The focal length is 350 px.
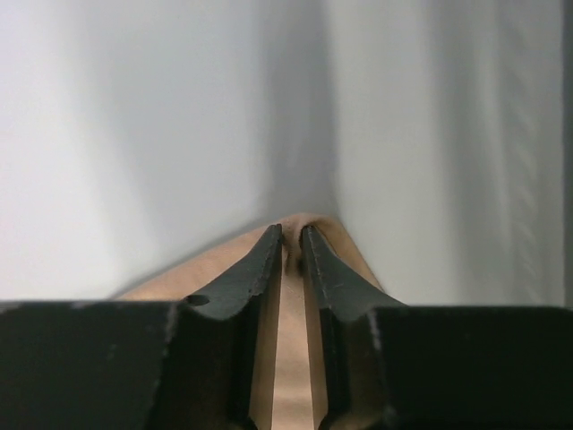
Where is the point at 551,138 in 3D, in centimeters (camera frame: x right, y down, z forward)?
(11.0, -3.1, 14.5)

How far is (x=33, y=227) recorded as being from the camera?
0.600ft

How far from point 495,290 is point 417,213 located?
2.10 inches

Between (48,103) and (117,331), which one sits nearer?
(117,331)

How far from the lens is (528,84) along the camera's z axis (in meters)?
0.143

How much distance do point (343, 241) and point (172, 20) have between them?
0.126 metres

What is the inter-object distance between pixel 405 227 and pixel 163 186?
4.76 inches

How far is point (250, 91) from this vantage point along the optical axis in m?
0.151

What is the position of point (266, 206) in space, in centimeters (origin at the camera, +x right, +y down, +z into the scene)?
(-1.5, -0.2, 16.4)

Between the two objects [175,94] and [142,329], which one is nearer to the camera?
[142,329]

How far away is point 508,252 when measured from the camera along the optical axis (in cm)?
15.4

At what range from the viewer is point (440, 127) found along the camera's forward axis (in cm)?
14.7

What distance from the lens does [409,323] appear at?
36mm

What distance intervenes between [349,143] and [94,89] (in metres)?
0.127

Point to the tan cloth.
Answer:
(225, 263)

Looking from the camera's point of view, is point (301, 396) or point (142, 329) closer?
point (142, 329)

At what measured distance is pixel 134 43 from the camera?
0.154 metres

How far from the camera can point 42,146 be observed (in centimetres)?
17.2
